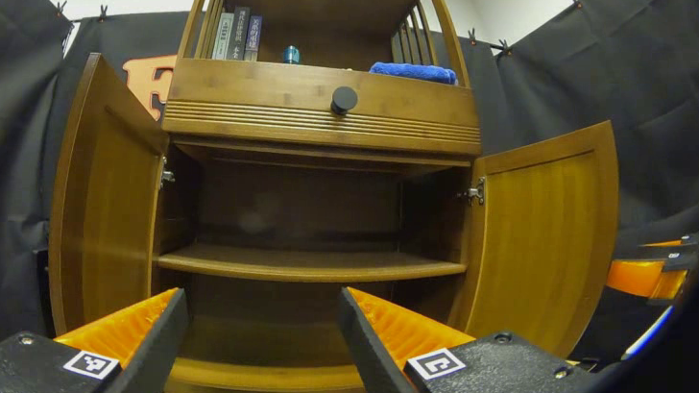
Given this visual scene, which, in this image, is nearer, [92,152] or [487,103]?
[92,152]

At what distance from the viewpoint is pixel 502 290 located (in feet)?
1.538

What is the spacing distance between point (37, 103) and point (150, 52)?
1.662ft

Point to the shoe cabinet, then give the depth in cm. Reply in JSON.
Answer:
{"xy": [317, 119], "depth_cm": 46.5}

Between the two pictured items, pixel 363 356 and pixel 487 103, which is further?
pixel 487 103

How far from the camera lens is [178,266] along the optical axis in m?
0.419

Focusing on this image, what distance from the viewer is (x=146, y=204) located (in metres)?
0.351

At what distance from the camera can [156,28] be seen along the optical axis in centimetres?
84.7

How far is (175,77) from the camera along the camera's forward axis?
15.94 inches

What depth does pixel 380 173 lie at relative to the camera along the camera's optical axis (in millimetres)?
906

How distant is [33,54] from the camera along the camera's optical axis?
525 mm

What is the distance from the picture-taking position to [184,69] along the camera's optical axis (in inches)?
16.15

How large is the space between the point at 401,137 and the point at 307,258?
349mm

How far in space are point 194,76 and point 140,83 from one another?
2.190ft

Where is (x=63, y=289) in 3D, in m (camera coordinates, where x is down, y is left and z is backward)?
(0.092, 0.190, -0.140)

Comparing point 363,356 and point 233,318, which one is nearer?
point 363,356

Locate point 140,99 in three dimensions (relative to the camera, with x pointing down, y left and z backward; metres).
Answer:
(-0.365, 0.711, -0.827)

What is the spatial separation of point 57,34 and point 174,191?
43.35 inches
